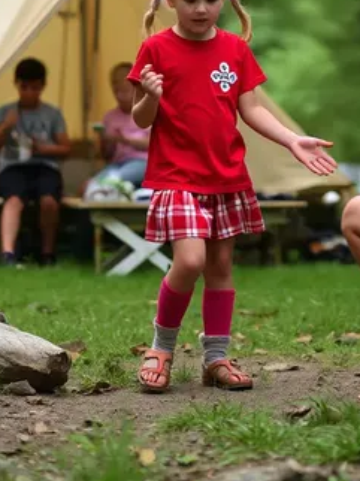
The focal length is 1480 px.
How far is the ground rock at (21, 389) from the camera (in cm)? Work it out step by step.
Edges: (3, 389), (33, 388)
Real size ≈ 10.0 cm
Apparent size = √((33 − 3)² + (389 − 388)²) = 30 px
Depth = focal length × real size / apparent size = 1480 × 10.0 / 30 = 493.3 cm
